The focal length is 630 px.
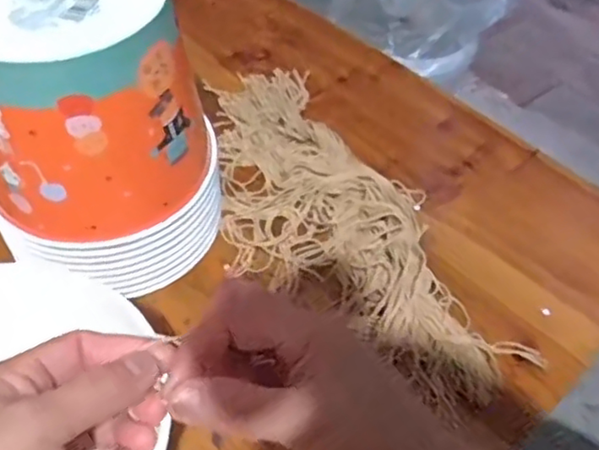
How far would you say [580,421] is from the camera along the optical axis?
3.774 ft

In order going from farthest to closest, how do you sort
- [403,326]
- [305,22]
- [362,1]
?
[362,1]
[305,22]
[403,326]

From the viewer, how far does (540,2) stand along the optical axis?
7.125 ft

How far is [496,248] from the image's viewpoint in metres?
0.507

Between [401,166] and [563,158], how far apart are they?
1.383 m

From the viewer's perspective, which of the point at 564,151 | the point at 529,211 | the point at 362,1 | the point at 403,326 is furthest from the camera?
the point at 564,151

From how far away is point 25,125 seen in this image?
1.140 feet

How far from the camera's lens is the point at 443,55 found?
48.35 inches

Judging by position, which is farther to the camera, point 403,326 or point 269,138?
point 269,138

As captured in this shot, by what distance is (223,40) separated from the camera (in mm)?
667

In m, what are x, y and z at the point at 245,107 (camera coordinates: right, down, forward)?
(-0.050, -0.110, 0.586)

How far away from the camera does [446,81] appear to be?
1.219m

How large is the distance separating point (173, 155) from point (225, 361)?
0.175m

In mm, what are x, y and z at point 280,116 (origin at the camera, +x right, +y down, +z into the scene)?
(-17, -99, 572)

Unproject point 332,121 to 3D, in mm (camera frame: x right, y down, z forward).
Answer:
(31, -97, 590)

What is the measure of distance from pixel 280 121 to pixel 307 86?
6.5 centimetres

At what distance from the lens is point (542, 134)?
174.5 centimetres

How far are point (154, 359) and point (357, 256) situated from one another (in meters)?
0.228

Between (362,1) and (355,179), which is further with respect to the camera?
(362,1)

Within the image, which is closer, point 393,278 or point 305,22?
point 393,278

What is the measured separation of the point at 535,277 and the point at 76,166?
346 millimetres

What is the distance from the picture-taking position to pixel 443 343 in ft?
1.430

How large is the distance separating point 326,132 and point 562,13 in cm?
204.0
